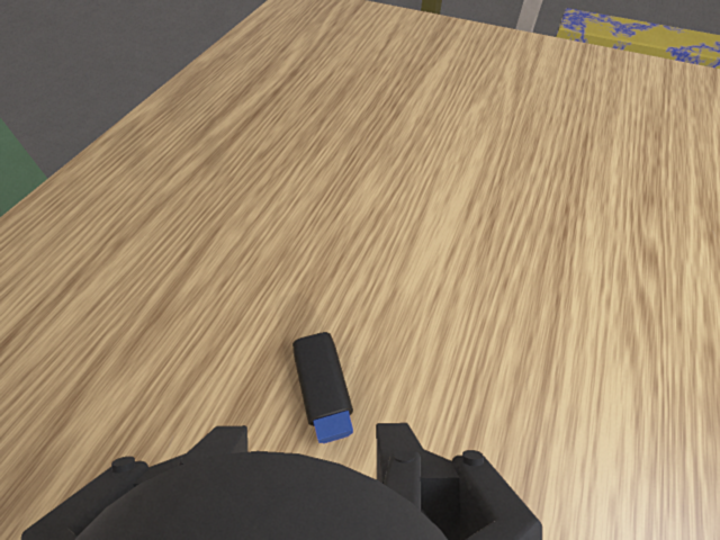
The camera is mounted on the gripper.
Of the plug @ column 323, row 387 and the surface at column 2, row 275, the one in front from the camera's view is the plug @ column 323, row 387.
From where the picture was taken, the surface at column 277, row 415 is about 207 millimeters away.
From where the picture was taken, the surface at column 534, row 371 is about 221 millimeters away.
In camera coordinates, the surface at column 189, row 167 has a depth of 310 millimeters.
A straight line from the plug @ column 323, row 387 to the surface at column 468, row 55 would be 346 millimeters long.
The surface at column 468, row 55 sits 402 millimeters from the camera.
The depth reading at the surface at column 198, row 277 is 254 millimeters.
